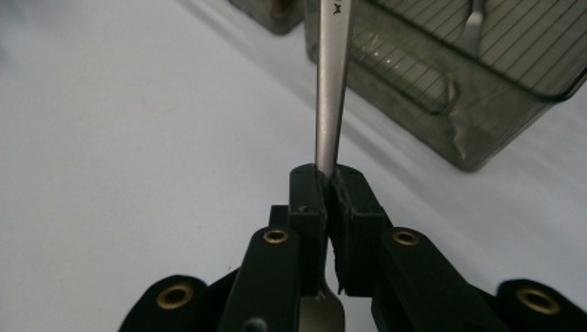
What's the depth of point (548, 98) in this frame? Tell me briefly.
Relative to the camera, point (548, 98) sits at a depth of 11.8 centimeters.
In the actual world, point (583, 215) is how far from point (20, 217)? Tell me briefly.
Point (20, 217) lies at a distance from point (583, 215) of about 35.4 centimeters.
From where the camera stands, is point (446, 42) or point (227, 231) closer? Tell me briefly.
Of point (227, 231) and point (446, 42), the one nearer the lens is point (446, 42).
What's the camera depth reading for point (583, 215)? Tell me briefly.
From the lens, point (583, 215) is about 17.2 centimeters away.
